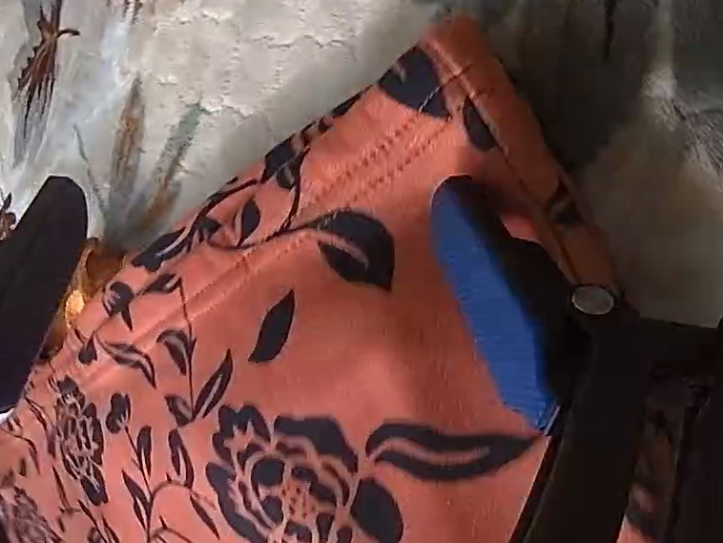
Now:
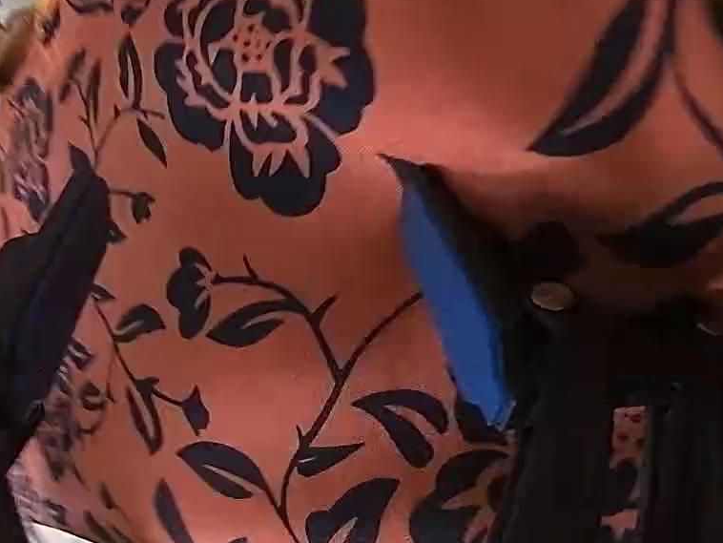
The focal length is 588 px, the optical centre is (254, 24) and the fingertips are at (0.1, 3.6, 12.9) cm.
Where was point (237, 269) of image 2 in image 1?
out of view
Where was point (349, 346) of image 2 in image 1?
out of view
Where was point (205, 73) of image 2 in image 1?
[255, 502]
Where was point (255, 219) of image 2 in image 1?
out of view
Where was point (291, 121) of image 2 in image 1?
out of view
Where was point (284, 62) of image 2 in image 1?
[324, 527]
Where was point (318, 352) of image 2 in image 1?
out of view
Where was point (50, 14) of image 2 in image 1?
[83, 335]
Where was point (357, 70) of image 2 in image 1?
out of view
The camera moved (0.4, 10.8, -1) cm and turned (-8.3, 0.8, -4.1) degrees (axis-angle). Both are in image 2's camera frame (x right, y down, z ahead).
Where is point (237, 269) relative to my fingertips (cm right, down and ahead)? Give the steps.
Same point in image 1: out of view, so can't triangulate
Depth ≈ 14.1 cm
Right of the camera ≈ -0.4 cm
Down from the camera ≈ 6.3 cm
From the fingertips = (right, down, depth) − fingertips = (-0.4, 6.3, 14.1) − (0.1, 3.6, 12.9) = (-0.5, 2.7, 1.2) cm
If I closed now, would that point be between the fingertips? no
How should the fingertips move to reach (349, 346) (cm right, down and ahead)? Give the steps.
Same point in image 1: out of view, so can't triangulate
Depth ≈ 11.0 cm
Right of the camera ≈ 2.0 cm
Down from the camera ≈ 6.8 cm
From the fingertips = (right, down, depth) − fingertips = (2.0, 6.8, 11.0) − (0.1, 3.6, 12.9) = (1.9, 3.2, -1.9) cm
If I closed now, would that point be between the fingertips? no
